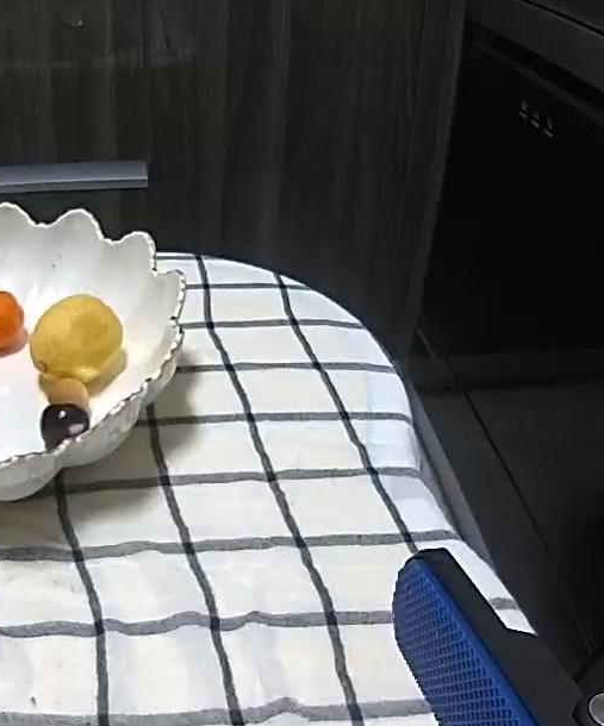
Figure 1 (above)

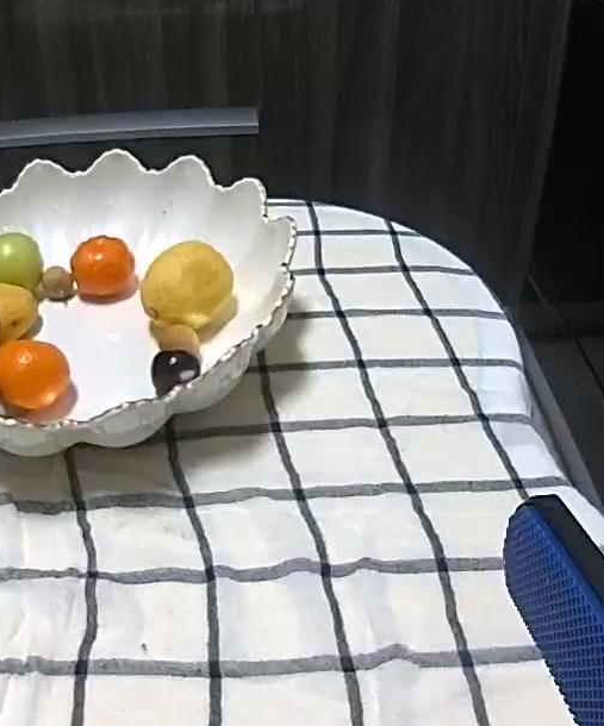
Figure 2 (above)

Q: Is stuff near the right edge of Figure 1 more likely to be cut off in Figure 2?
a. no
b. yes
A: b
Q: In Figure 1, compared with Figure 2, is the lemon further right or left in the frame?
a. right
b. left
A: b
